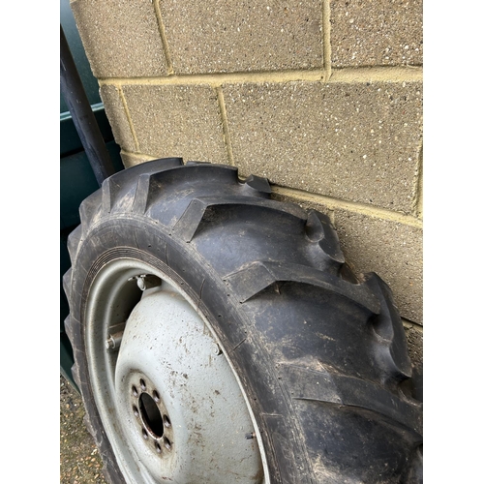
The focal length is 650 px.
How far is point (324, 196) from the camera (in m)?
1.527
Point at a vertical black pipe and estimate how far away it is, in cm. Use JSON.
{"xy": [83, 114], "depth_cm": 200.2}
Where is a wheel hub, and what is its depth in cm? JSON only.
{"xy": [151, 416], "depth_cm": 169.5}
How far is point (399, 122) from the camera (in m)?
1.321
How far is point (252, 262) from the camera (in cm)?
130.5
